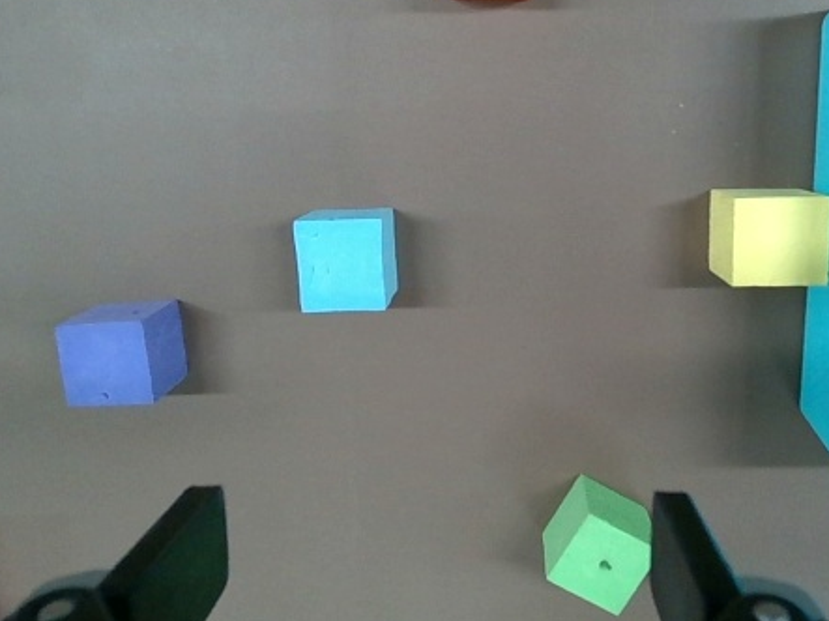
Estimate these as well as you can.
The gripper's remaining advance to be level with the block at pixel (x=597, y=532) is 0.325 meters.
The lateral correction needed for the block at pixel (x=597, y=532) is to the right.
